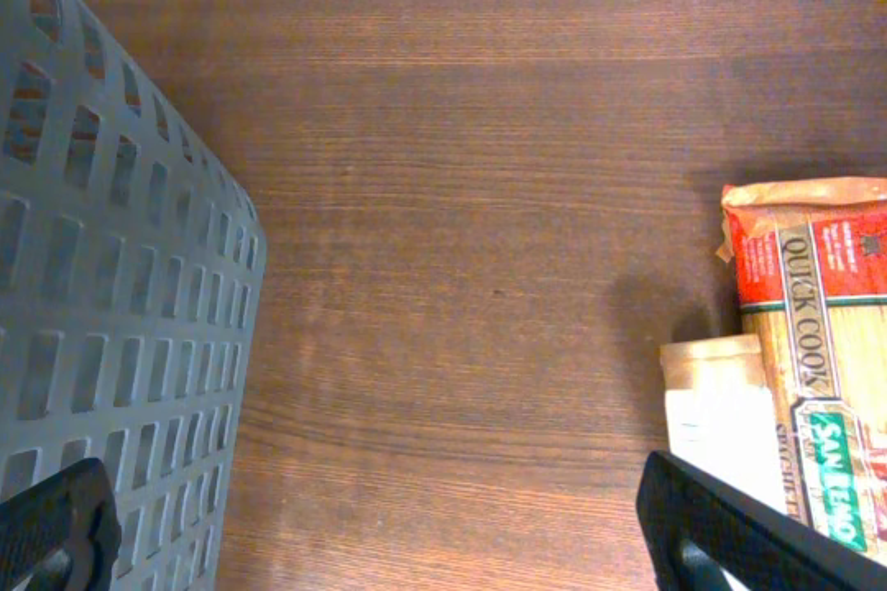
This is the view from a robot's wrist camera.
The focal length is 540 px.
lateral delta fingertips to the grey slotted basket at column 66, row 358 left 101 millimetres
How far do the arm's fingertips sit from the pasta pack? 315 millimetres
How far to go forward till I'm level with the grey slotted basket? 75 millimetres
